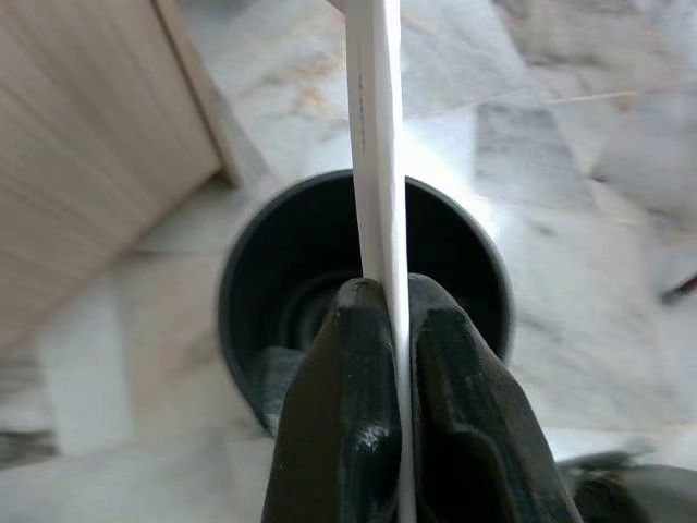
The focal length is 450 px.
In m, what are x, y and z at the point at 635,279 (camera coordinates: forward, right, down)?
(0.799, 0.516, 0.034)

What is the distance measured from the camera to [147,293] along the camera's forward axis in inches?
28.04

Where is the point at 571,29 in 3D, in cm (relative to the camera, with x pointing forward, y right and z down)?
(87.3, 43.7, -45.7)

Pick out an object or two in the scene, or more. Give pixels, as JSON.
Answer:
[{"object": "round black plastic bin", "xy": [260, 283]}, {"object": "flat white card", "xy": [376, 131]}]

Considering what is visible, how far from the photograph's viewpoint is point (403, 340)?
0.231 feet

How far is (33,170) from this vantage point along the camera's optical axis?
426mm

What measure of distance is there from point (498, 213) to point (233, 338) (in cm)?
55.1

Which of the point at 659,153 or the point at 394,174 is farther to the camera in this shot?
the point at 659,153

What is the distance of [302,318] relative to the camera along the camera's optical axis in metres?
0.715

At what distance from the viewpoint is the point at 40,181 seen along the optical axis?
1.455ft

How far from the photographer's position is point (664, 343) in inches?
30.25

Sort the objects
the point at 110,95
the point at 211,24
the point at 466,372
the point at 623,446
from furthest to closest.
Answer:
the point at 211,24, the point at 623,446, the point at 110,95, the point at 466,372

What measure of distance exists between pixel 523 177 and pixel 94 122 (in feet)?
2.208

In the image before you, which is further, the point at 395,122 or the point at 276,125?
the point at 276,125

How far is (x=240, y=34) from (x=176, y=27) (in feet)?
1.377

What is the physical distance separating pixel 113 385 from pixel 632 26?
1151 millimetres

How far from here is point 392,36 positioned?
7.3 cm

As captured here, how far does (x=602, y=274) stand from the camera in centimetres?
79.1
